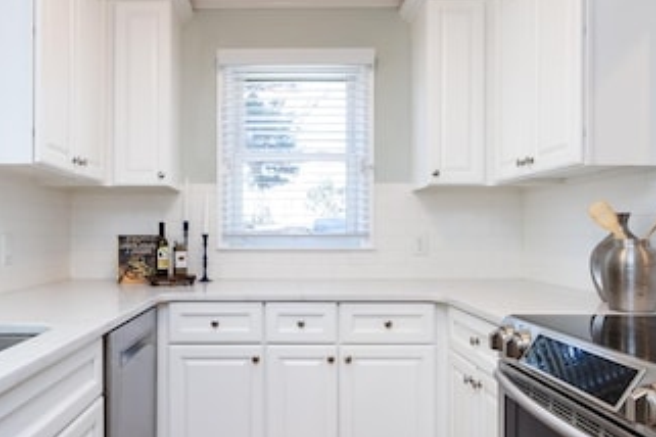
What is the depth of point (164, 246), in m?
2.854
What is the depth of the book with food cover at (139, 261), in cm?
294.5
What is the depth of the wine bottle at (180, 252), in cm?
285.5
